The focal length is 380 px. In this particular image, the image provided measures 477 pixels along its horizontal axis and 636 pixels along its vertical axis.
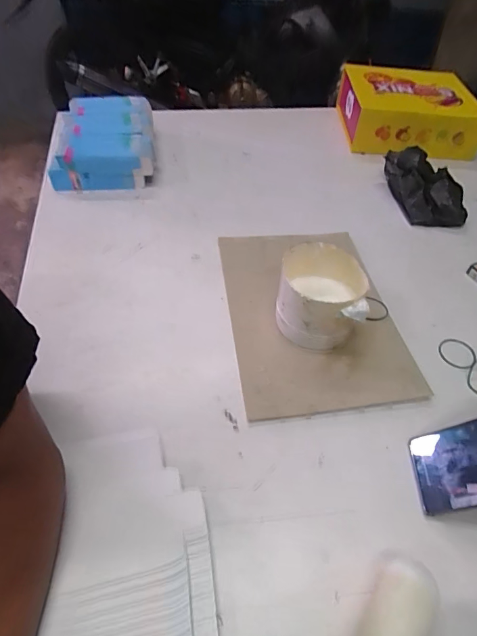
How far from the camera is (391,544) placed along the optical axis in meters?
0.317

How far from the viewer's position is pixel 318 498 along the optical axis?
344 mm

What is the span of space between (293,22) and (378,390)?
6.551 ft

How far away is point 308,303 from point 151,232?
1.052 feet

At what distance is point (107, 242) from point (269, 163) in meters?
0.371

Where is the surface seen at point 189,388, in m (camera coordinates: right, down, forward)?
(-0.055, 0.080, 0.430)

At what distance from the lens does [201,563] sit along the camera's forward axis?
291mm

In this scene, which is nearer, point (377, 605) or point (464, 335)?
point (377, 605)

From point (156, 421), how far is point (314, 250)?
10.60 inches

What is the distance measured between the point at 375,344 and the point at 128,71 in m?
2.016

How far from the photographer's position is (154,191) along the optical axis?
701mm

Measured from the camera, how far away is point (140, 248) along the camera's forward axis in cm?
59.0

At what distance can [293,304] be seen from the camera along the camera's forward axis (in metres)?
0.425

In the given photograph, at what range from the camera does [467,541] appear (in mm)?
319

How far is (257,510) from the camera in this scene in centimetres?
33.8

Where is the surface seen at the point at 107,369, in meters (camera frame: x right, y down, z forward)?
(-0.148, 0.059, 0.444)

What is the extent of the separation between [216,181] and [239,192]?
6.1 cm

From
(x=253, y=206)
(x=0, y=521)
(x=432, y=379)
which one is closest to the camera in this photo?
(x=0, y=521)

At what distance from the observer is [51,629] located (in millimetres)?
269

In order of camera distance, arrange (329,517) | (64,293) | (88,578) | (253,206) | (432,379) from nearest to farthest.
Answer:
(88,578) → (329,517) → (432,379) → (64,293) → (253,206)

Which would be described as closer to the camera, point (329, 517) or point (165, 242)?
point (329, 517)

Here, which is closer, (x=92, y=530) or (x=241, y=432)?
(x=92, y=530)

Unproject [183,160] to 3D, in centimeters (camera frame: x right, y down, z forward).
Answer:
(-10.7, -30.8, 78.5)
